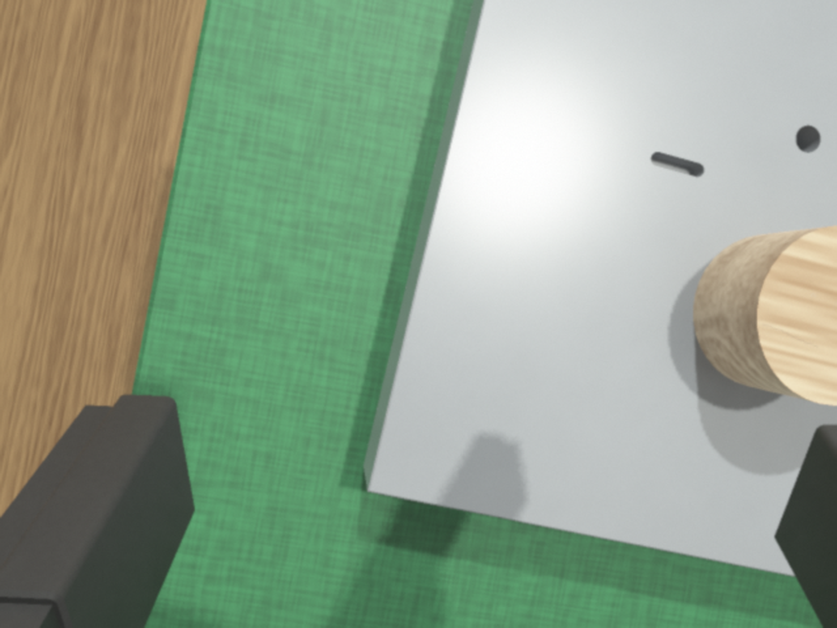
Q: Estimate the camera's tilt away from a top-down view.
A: 7°
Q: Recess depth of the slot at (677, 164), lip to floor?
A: 6 millimetres
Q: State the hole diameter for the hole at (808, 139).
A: 9 millimetres
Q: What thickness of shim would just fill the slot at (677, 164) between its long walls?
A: 4 millimetres
